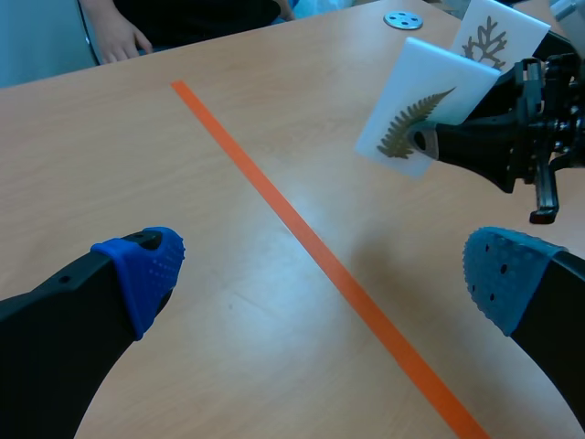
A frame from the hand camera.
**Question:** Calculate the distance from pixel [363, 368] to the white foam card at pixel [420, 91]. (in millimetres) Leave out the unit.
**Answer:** 219

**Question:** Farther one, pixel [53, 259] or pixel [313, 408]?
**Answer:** pixel [53, 259]

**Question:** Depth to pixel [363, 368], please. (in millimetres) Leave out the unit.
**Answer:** 293

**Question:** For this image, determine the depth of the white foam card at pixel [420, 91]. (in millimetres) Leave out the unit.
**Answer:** 258

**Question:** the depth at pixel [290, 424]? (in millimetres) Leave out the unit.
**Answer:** 265

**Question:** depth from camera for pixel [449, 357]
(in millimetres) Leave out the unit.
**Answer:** 302

